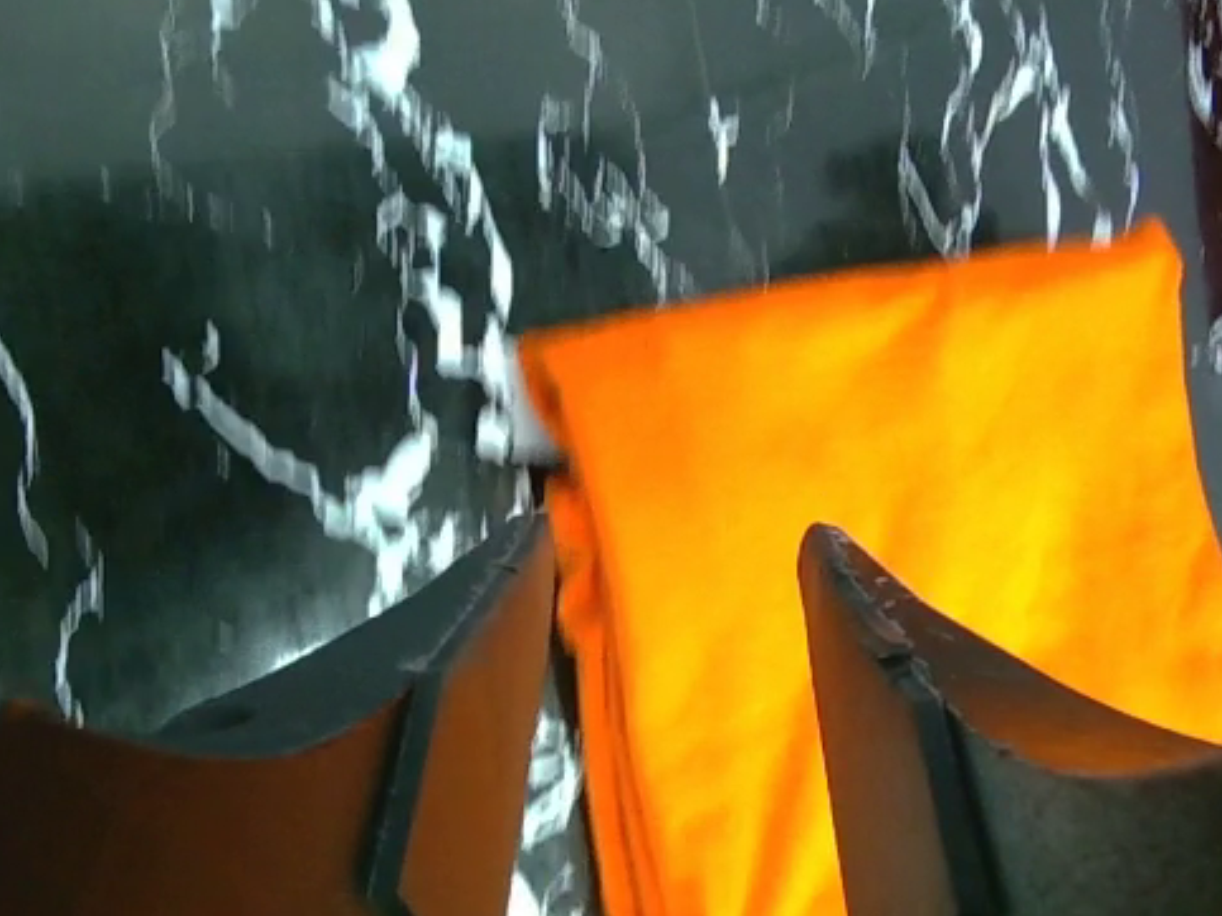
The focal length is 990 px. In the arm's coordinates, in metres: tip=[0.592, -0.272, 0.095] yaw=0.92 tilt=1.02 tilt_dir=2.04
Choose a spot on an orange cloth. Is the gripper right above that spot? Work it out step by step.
Orange cloth: pixel (980, 416)
Spot straight below the gripper: (480, 517)
Gap right in the picture ≈ 0.128 m
Gap up in the picture ≈ 0.023 m
Picture right, in the arm's axes = (cos(yaw), sin(yaw)) = (cos(0.92), sin(0.92)) = (0.606, 0.796)
Picture up, in the arm's axes = (-sin(yaw), cos(yaw)) = (-0.796, 0.606)
Move = gap right × picture right + gap up × picture up = 0.128 × (0.606, 0.796) + 0.023 × (-0.796, 0.606) = (0.059, 0.116) m
Goal = tip + move = (0.592, -0.272) + (0.059, 0.116) = (0.651, -0.156) m
Length of the move = √(0.059² + 0.116²) = 0.130 m
Lined up (within 0.02 m)? 0.130 ≥ 0.02, so no
